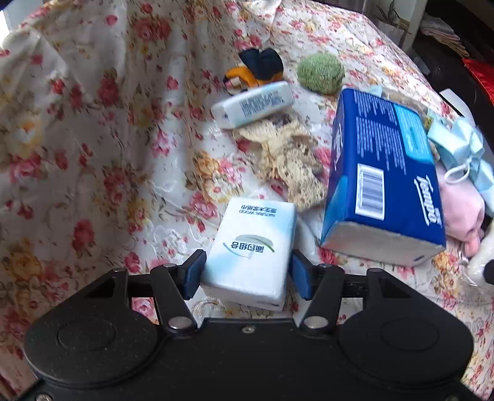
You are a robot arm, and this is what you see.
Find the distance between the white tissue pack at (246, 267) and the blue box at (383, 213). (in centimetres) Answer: 8.9 centimetres.
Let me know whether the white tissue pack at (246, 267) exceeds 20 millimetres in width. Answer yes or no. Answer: Yes.
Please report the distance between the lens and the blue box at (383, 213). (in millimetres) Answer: 125 millimetres.
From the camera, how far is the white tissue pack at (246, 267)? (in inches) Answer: 5.0 inches.
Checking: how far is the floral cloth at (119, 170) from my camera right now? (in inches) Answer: 6.4 inches.
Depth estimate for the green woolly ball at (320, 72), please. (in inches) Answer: 9.5 inches.
